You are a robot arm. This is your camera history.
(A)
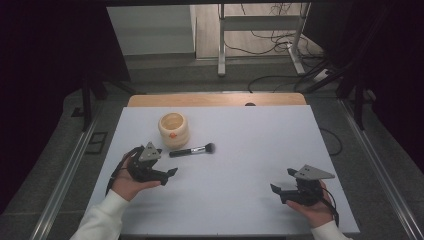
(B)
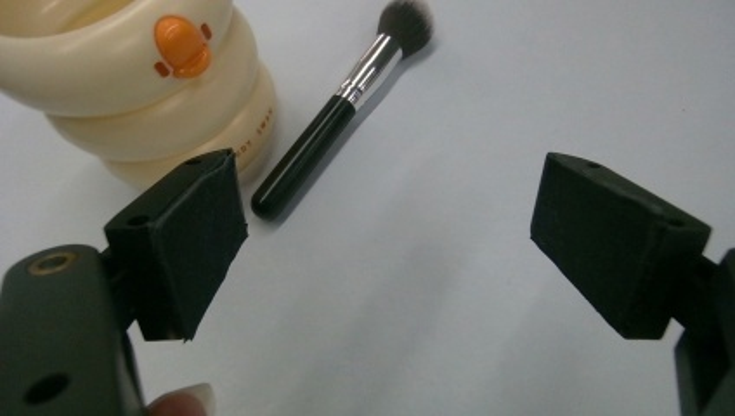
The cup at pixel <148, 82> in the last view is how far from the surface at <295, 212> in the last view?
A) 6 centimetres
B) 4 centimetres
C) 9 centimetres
C

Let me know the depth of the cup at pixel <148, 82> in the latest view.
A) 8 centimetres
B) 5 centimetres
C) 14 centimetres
C

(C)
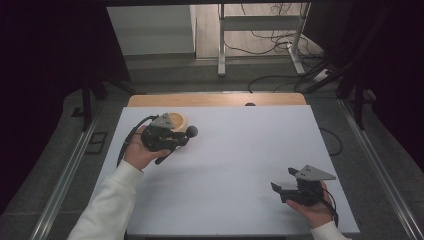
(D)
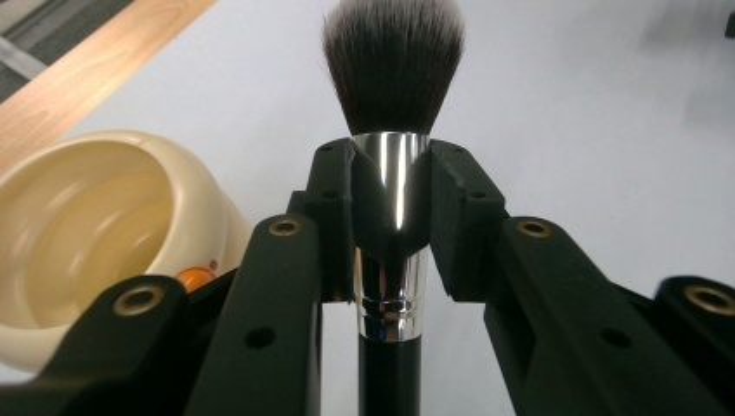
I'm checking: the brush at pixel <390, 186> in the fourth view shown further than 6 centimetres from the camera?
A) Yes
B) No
A

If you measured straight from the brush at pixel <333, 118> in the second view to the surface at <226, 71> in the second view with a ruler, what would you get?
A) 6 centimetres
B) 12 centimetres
A

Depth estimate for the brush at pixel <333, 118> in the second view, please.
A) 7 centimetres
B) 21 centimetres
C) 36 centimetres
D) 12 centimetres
B

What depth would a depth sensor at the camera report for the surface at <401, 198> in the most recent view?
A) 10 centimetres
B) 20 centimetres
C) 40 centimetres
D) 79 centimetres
A

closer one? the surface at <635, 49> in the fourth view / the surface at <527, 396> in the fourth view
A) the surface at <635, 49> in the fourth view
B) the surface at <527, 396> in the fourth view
B

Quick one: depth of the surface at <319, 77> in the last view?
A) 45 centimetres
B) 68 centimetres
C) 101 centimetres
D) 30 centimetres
D

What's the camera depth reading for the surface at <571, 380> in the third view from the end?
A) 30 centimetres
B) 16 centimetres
B

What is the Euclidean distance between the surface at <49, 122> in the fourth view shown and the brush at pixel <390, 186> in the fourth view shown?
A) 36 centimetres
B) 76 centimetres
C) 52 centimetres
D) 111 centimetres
A

